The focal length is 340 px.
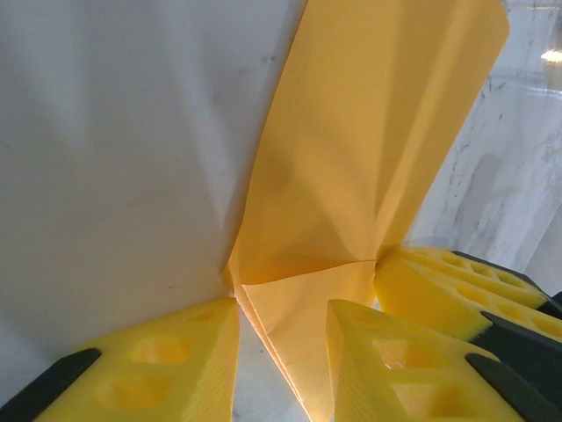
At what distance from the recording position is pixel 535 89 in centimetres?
21.0

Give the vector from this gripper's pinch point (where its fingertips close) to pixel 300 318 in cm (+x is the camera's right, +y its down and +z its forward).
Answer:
(0.6, 0.8, 2.4)

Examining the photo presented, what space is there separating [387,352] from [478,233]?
22.0 centimetres

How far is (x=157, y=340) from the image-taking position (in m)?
0.071

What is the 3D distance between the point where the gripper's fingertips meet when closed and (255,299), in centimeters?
0.9

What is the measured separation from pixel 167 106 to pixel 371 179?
7.6 centimetres

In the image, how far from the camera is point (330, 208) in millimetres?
105

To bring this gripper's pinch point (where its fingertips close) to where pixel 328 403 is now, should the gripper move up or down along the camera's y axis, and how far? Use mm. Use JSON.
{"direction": "down", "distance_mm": 65}

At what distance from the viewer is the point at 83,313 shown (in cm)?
6.4

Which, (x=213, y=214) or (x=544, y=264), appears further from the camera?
(x=544, y=264)

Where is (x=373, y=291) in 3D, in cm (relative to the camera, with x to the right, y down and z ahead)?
(4.2, 3.7, 15.3)

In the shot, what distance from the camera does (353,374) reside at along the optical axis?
69 mm

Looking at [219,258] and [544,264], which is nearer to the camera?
[219,258]

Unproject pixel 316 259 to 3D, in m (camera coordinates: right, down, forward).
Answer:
(0.012, 0.016, 0.112)

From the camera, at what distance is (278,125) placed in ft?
0.259

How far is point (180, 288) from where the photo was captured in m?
0.078

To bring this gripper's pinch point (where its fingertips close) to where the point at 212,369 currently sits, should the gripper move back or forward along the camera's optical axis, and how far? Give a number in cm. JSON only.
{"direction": "back", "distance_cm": 2.7}

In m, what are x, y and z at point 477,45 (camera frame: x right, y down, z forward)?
(0.077, -0.064, 0.133)

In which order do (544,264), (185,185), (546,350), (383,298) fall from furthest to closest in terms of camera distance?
(544,264) > (383,298) > (546,350) > (185,185)

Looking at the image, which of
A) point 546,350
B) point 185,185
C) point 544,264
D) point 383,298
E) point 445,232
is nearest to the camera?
point 185,185

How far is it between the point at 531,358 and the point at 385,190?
0.219ft

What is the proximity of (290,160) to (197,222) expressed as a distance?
28mm

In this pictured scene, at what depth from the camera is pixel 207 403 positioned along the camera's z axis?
67 mm

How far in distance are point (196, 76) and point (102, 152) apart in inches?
0.83

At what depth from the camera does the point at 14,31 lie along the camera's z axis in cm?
4.3

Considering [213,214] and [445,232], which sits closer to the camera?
[213,214]
